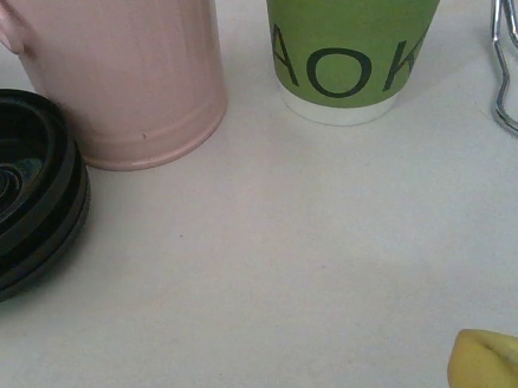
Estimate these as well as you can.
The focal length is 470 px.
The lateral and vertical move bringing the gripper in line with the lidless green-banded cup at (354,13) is 1.9 inches to the right and 2.0 inches up.
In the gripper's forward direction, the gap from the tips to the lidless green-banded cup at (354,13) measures 4.5 inches.
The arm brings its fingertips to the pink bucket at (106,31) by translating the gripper 1.6 inches to the left, 1.8 inches up and 4.0 inches forward.
